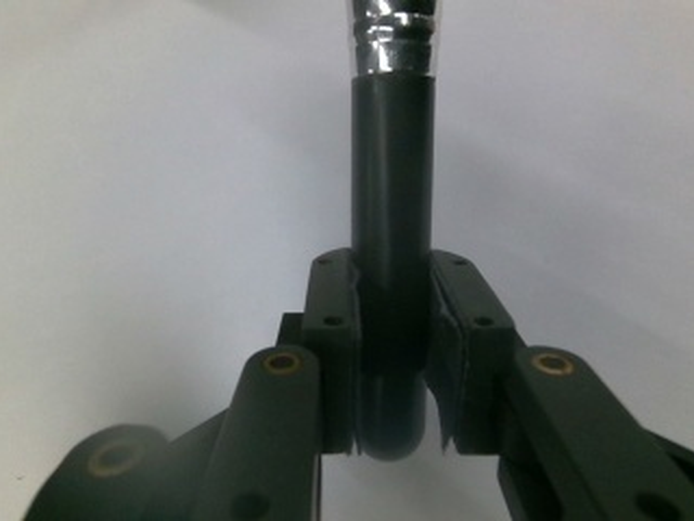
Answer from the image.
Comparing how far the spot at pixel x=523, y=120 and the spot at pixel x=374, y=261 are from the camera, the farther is the spot at pixel x=523, y=120.
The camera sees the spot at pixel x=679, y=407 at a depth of 120 millimetres.
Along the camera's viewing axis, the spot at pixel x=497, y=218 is 152 millimetres out.
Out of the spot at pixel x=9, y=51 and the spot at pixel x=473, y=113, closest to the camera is the spot at pixel x=473, y=113.
